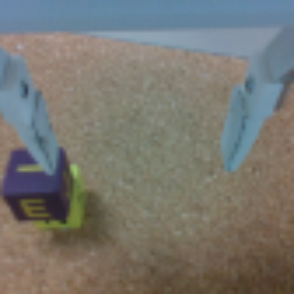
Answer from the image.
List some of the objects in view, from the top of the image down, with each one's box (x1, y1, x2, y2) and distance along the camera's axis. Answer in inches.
1. purple letter block: [4, 147, 74, 220]; 8.8 in
2. yellow-green block: [35, 164, 84, 228]; 10.9 in

